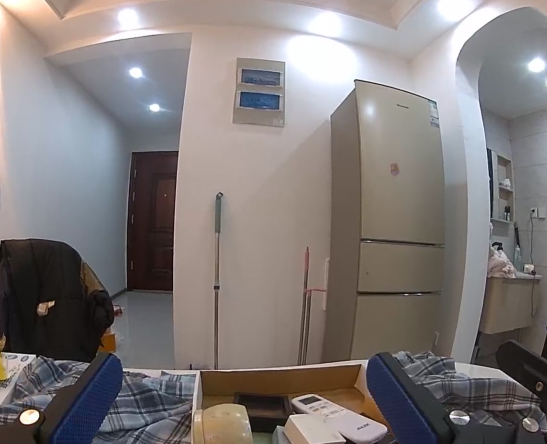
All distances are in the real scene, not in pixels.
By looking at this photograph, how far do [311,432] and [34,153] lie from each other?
2.541 meters

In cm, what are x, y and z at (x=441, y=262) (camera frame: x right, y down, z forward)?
(90.7, 18.3, 138.6)

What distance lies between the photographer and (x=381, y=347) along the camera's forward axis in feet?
4.345

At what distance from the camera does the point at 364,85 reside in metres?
1.367

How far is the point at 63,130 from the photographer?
7.052 ft

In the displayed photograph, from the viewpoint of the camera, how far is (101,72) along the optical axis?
2.225 meters

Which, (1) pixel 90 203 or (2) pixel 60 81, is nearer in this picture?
(2) pixel 60 81

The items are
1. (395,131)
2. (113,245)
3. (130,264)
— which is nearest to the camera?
(395,131)

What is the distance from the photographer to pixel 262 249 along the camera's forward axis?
1.738 metres

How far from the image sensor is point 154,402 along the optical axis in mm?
290

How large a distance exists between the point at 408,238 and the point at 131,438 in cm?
141.3

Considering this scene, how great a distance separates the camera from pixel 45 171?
1909 mm

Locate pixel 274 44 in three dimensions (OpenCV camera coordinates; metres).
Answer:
(0.041, -1.278, 1.833)

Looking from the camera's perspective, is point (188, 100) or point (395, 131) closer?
point (395, 131)

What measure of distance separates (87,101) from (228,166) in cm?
214.2

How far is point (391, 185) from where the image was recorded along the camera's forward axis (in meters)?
1.353

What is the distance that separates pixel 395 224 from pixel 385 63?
1.436 metres

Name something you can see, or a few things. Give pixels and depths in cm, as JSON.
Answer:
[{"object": "white remote control", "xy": [336, 418], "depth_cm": 25.4}, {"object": "dark square tray", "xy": [259, 407], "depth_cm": 29.6}, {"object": "mop handle", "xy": [217, 265], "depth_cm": 169.2}, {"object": "white adapter block", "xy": [312, 436], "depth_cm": 21.4}, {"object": "beige refrigerator", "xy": [389, 223], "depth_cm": 134.7}, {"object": "cream round container", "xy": [224, 438], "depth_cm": 17.7}]
